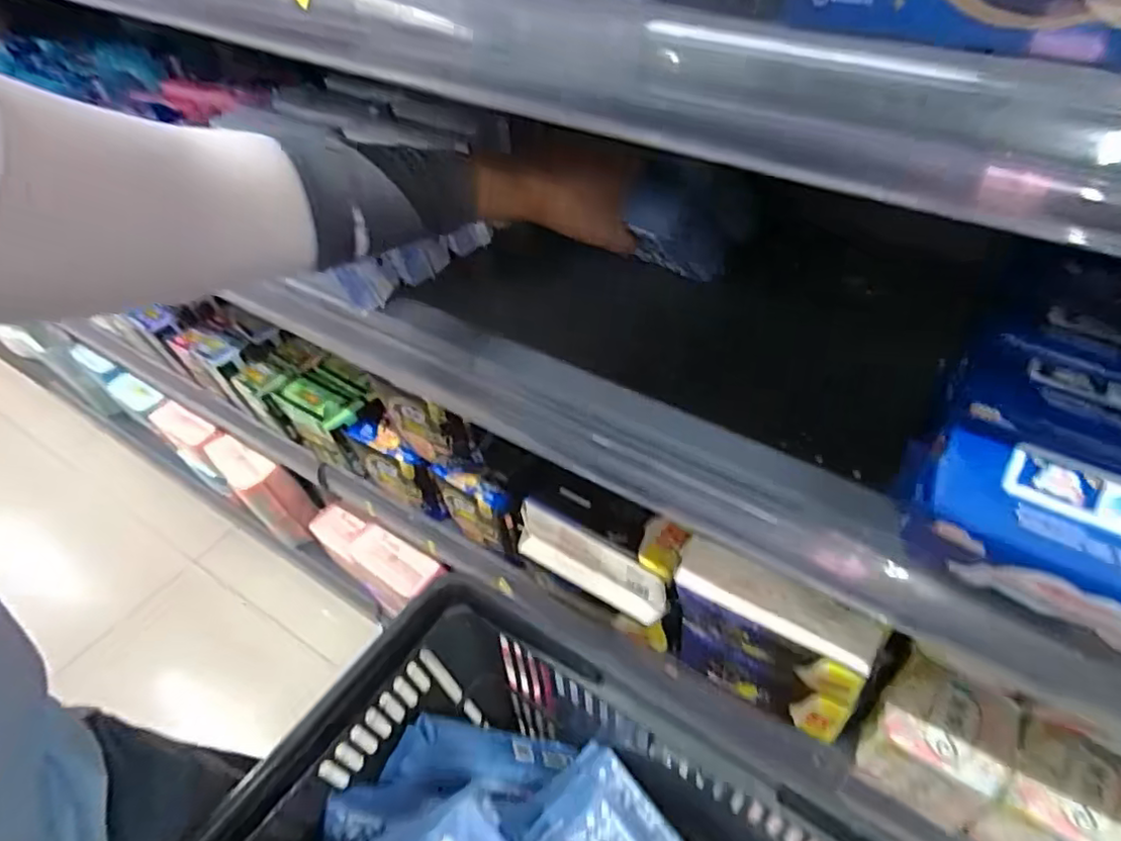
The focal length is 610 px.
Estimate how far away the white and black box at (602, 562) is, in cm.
59.8
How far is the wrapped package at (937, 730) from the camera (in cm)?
54.5
